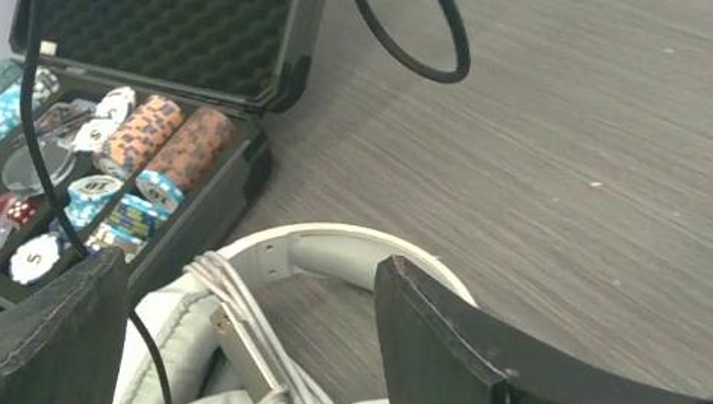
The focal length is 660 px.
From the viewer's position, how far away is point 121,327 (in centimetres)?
14.2

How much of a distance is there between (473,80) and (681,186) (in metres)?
0.173

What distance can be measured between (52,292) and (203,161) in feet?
1.138

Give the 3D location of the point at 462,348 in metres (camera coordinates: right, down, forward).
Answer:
(0.014, 0.020, 0.093)

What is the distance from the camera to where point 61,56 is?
1.935 ft

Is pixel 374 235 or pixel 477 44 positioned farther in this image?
pixel 477 44

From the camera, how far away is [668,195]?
1.429ft

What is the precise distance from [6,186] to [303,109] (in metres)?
0.249

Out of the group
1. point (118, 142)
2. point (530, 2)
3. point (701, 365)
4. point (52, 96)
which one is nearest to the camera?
point (701, 365)

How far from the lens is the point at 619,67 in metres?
0.520

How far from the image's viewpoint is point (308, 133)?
1.751 ft

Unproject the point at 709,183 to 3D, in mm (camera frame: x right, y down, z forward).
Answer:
(215, -11, 436)

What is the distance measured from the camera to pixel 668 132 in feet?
1.540

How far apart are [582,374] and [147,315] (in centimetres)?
27.1

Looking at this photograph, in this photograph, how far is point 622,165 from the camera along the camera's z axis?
45.8 cm

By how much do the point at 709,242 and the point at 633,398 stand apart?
0.380 m

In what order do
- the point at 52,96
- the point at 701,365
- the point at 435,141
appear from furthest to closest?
1. the point at 52,96
2. the point at 435,141
3. the point at 701,365

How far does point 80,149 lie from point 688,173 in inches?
16.65

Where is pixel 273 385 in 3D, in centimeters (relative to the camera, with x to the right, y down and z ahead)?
(-3.5, 7.6, 27.2)

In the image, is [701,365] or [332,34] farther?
[332,34]

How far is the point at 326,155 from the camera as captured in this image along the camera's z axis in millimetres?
513

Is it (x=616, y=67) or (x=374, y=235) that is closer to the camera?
(x=374, y=235)

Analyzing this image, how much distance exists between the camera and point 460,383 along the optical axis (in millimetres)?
90
